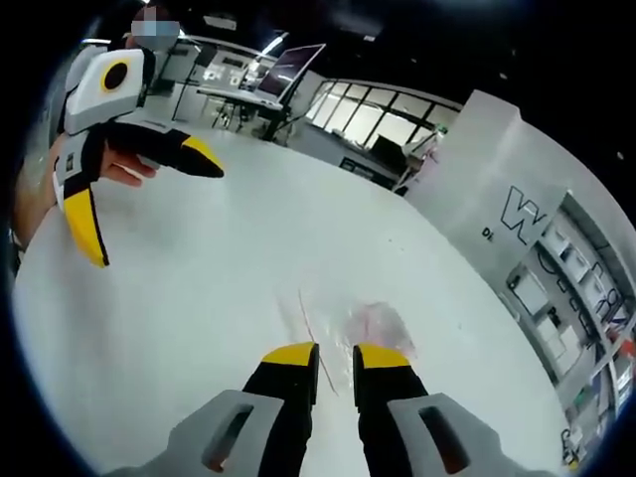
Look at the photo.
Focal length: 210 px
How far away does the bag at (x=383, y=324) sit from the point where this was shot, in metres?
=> 0.222 metres
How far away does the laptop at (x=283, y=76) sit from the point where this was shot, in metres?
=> 0.503 metres
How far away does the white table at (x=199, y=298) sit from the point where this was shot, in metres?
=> 0.142 metres
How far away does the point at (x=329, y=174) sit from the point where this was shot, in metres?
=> 0.664 metres
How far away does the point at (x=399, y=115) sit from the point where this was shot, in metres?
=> 3.733 metres
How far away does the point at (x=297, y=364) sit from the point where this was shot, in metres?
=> 0.079 metres
